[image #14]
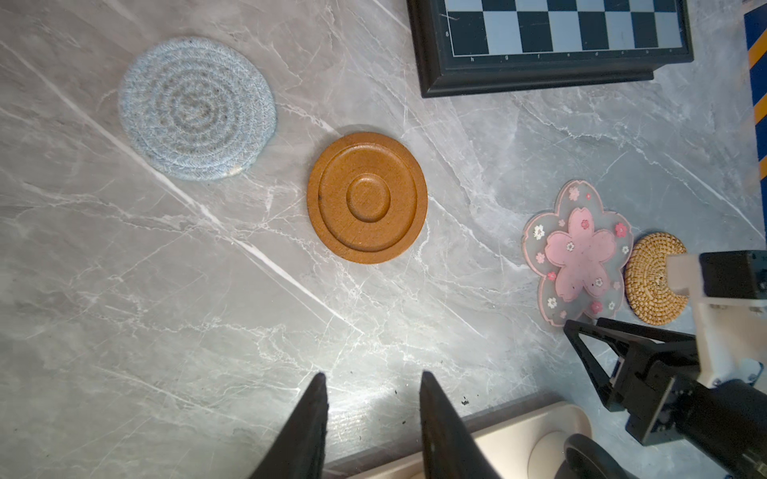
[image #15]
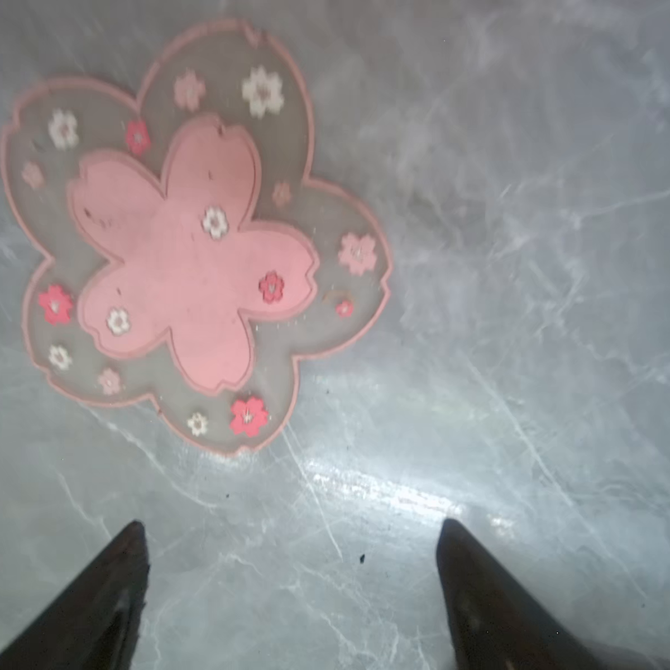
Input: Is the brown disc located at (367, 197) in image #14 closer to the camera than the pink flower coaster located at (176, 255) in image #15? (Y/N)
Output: N
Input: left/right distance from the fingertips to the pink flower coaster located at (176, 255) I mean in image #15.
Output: 1.8 inches left
